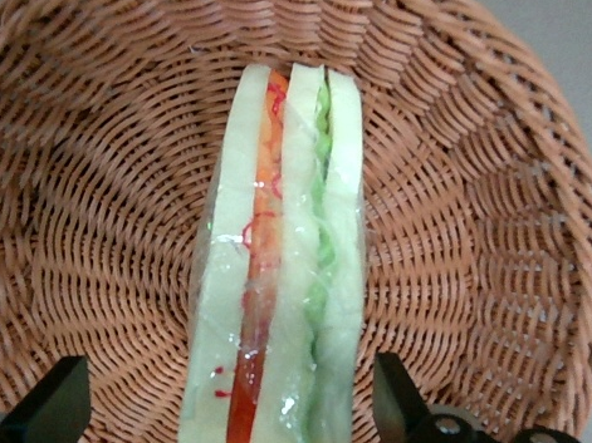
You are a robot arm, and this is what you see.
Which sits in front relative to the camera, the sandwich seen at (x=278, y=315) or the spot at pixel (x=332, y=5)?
The sandwich seen at (x=278, y=315) is the nearer one.

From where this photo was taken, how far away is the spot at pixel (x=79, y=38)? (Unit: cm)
18.8 cm from the camera.

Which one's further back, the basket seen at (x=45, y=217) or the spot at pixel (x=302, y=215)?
I think the basket seen at (x=45, y=217).

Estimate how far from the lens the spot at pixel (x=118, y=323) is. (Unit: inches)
I'd estimate 9.5 in.

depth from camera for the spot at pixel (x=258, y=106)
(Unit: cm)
About 18.0 cm from the camera.

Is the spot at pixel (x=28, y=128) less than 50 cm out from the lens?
yep

